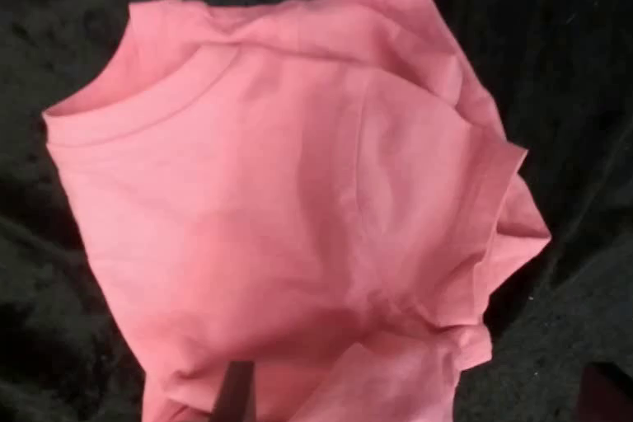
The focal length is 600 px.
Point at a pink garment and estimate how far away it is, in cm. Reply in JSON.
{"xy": [245, 221], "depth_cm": 24.2}
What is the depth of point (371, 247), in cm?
24.8
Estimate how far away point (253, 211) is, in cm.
24.1
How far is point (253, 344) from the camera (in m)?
0.256
